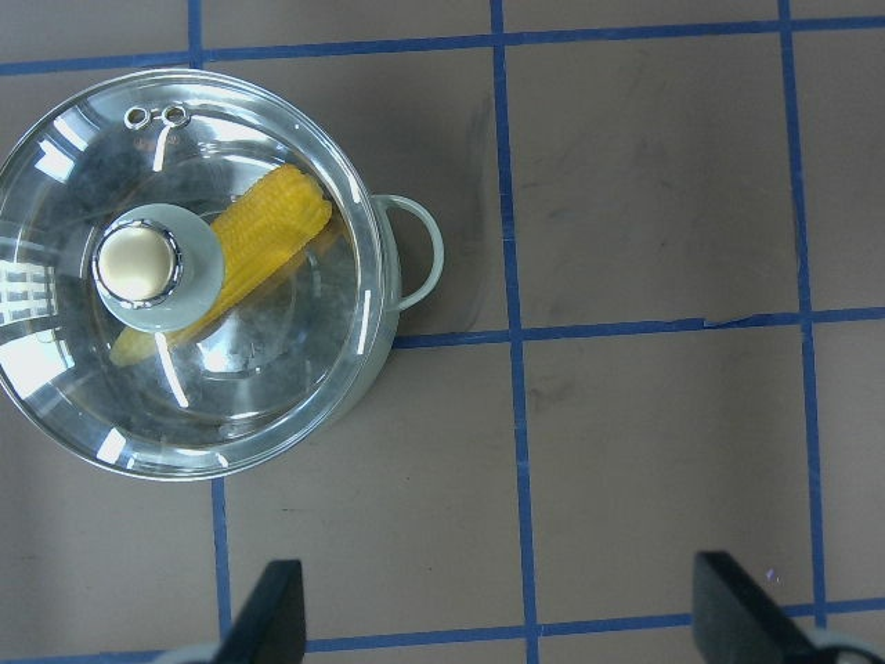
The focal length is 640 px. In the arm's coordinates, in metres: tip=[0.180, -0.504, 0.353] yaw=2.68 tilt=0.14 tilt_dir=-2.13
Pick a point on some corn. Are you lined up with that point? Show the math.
Corn: at (284, 210)
Where the gripper would land: (457, 426)
Gap right in the image ≈ -0.112 m
Gap up in the image ≈ 0.152 m
Image right, in the arm's axes = (cos(yaw), sin(yaw)) = (cos(2.68), sin(2.68)) = (-0.895, 0.445)
Image up, in the arm's axes = (-sin(yaw), cos(yaw)) = (-0.445, -0.895)
Move = gap right × image right + gap up × image up = -0.112 × (-0.895, 0.445) + 0.152 × (-0.445, -0.895) = (0.033, -0.186) m
Target = tip + move = (0.180, -0.504) + (0.033, -0.186) = (0.213, -0.690) m
Distance to move = √(0.033² + (-0.186)²) = 0.189 m
Lined up (within 0.02 m)? 0.189 ≥ 0.02, so no
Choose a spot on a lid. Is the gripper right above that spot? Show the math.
Lid: at (118, 183)
Where the gripper would land: (457, 426)
Gap right in the image ≈ -0.226 m
Gap up in the image ≈ 0.176 m
Image right, in the arm's axes = (cos(yaw), sin(yaw)) = (cos(2.68), sin(2.68)) = (-0.895, 0.445)
Image up, in the arm's axes = (-sin(yaw), cos(yaw)) = (-0.445, -0.895)
Move = gap right × image right + gap up × image up = -0.226 × (-0.895, 0.445) + 0.176 × (-0.445, -0.895) = (0.124, -0.258) m
Target = tip + move = (0.180, -0.504) + (0.124, -0.258) = (0.304, -0.762) m
Distance to move = √(0.124² + (-0.258)²) = 0.286 m
Lined up (within 0.02 m)? 0.286 ≥ 0.02, so no
